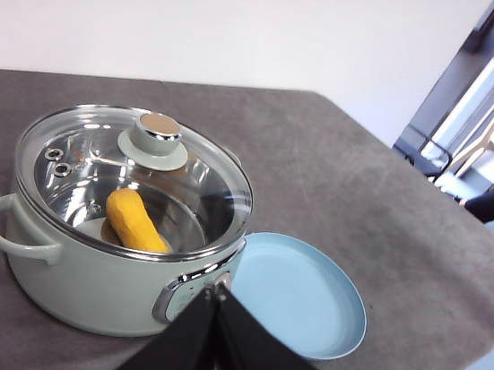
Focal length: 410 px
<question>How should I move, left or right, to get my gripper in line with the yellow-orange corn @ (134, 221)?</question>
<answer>left</answer>
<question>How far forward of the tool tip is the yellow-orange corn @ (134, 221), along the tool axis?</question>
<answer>approximately 0.295 m</answer>
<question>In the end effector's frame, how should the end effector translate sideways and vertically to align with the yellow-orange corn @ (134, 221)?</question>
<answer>0.086 m to the left, 0.089 m down</answer>
